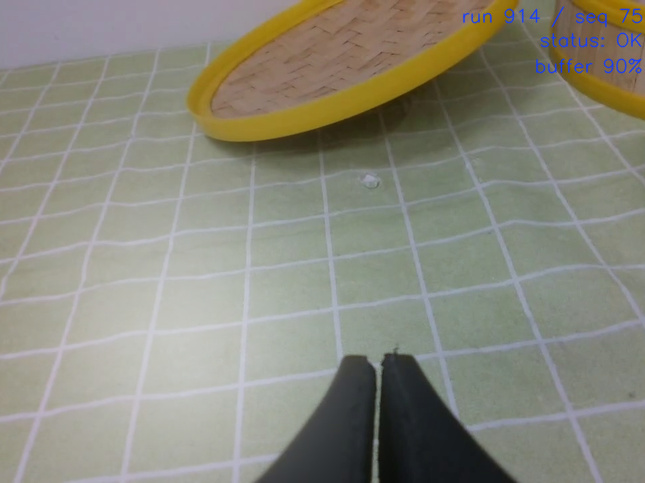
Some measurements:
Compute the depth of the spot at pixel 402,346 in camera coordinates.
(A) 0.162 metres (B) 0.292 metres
(B) 0.292 metres
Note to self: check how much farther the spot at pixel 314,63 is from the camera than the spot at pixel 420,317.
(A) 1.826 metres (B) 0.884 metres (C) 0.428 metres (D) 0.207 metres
(D) 0.207 metres
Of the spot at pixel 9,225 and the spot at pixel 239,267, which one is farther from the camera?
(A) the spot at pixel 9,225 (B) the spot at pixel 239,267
(A) the spot at pixel 9,225
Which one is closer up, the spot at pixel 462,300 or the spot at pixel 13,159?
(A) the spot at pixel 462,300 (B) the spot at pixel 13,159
(A) the spot at pixel 462,300
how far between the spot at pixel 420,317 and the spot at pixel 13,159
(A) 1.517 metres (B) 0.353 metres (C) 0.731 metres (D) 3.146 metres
(B) 0.353 metres
